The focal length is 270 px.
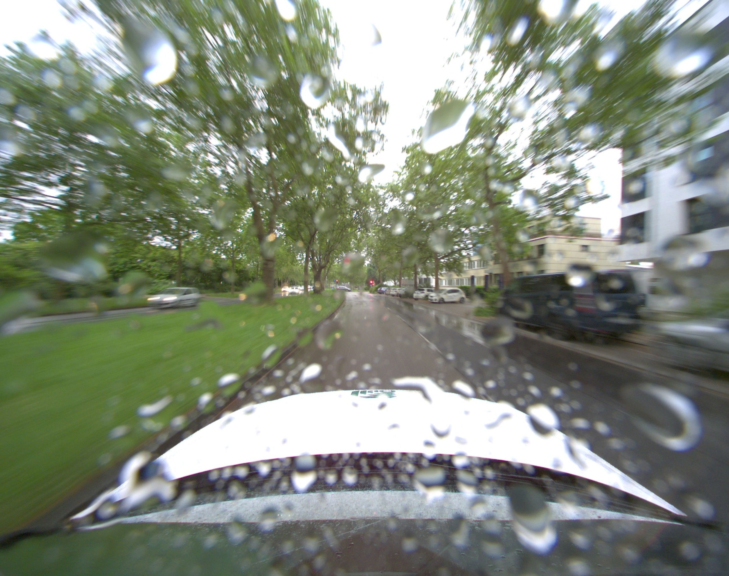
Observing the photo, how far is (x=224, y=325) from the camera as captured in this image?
26.6 ft

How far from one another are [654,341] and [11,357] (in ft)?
37.6

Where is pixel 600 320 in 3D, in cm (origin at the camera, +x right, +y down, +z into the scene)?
(599, 88, 708)

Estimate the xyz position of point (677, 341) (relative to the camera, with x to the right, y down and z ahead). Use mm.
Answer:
(5684, 1009, 5037)

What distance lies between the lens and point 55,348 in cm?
474

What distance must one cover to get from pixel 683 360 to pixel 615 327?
215 cm

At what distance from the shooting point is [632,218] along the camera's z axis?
1990 centimetres

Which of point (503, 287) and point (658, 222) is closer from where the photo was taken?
point (503, 287)

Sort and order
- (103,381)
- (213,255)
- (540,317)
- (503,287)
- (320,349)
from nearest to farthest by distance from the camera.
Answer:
(103,381) → (320,349) → (540,317) → (503,287) → (213,255)

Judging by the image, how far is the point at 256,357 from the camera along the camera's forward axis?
16.4 ft

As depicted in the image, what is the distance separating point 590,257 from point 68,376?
1524 inches

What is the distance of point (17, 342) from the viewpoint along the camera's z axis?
5014 mm

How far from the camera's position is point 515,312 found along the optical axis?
10161mm

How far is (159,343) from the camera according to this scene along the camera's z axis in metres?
5.10

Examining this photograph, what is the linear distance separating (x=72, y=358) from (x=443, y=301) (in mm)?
24474

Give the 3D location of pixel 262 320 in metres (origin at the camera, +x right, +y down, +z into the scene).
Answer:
(-3.27, 1.02, 8.36)

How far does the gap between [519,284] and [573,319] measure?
2.72m

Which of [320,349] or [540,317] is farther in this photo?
[540,317]

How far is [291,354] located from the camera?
622cm

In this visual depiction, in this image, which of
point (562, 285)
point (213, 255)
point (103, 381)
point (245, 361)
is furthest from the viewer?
point (213, 255)

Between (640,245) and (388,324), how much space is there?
20527mm

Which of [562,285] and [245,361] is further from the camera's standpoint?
[562,285]

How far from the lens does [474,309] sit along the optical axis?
1512 centimetres
